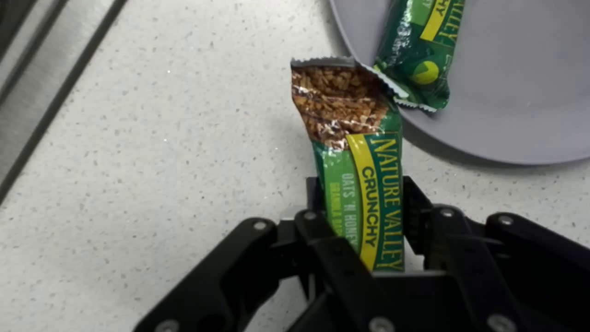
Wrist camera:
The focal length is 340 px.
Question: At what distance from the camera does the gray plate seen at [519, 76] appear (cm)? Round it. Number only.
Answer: 22

